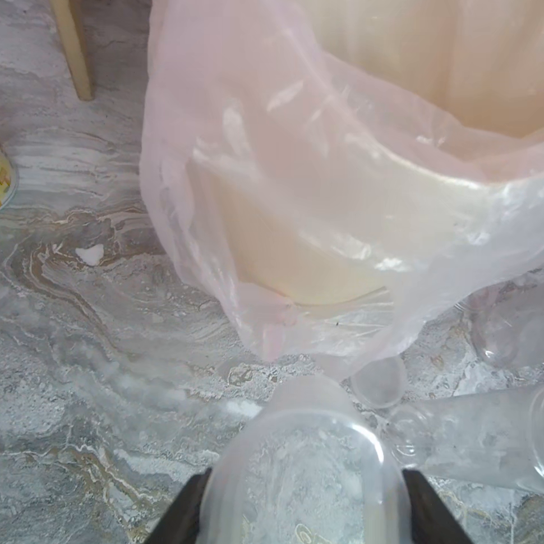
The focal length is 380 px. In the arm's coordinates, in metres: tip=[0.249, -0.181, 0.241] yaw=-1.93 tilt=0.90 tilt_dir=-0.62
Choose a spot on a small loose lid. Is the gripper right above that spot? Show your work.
Small loose lid: pixel (379, 383)
Spot straight below the gripper: (218, 456)
Offset right in the picture ≈ 0.146 m
Offset up in the picture ≈ 0.058 m
Picture right, in the arm's axes = (cos(yaw), sin(yaw)) = (cos(-1.93), sin(-1.93)) = (-0.352, -0.936)
Picture up, in the arm's axes = (-sin(yaw), cos(yaw)) = (0.936, -0.352)
Move = offset right · picture right + offset up · picture up = 0.146 · (-0.352, -0.936) + 0.058 · (0.936, -0.352) = (0.003, -0.157) m
New position = tip + move = (0.249, -0.181) + (0.003, -0.157) = (0.252, -0.338) m
Distance to move = √(0.003² + (-0.157)²) = 0.157 m
Lined up (within 0.02 m)? 0.157 ≥ 0.02, so no
